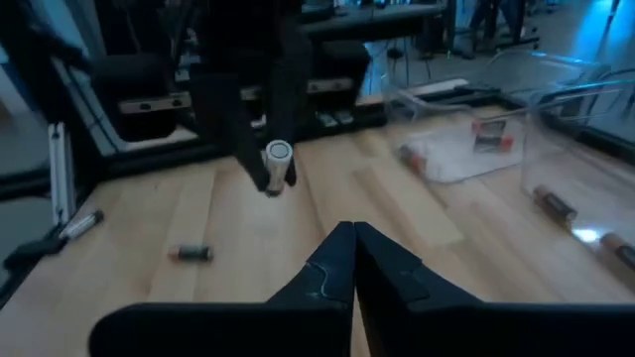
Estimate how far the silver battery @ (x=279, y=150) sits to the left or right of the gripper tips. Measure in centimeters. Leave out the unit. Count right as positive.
-3.4

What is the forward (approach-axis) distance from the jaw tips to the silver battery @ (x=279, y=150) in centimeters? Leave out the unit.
8.5

